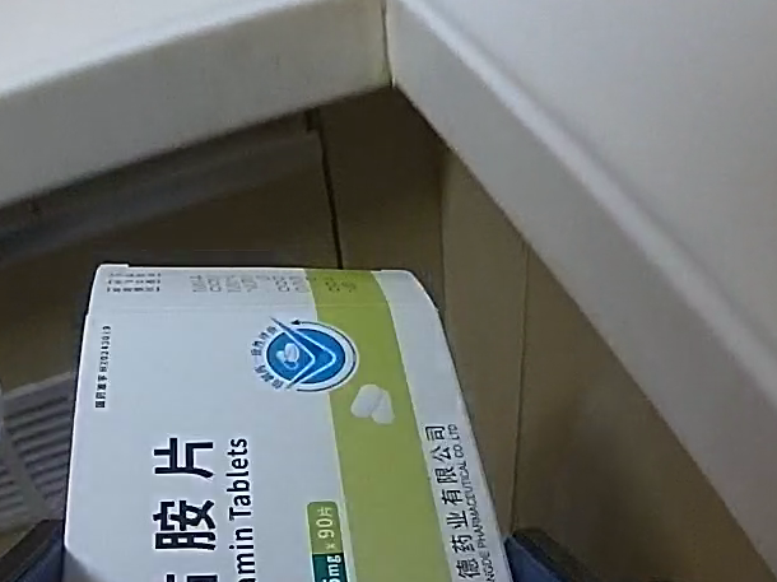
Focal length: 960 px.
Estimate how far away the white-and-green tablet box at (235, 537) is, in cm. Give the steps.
True size ≈ 6.2 cm
Opposite edges: (68, 536), (502, 541)
Apparent size = √((502 - 68)² + (541 - 536)²) = 434 px
Distance = focal length × true size / apparent size = 960 × 6.2 / 434 = 13.7 cm
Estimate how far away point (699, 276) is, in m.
0.172
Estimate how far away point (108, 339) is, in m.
0.161
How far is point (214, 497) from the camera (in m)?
0.137
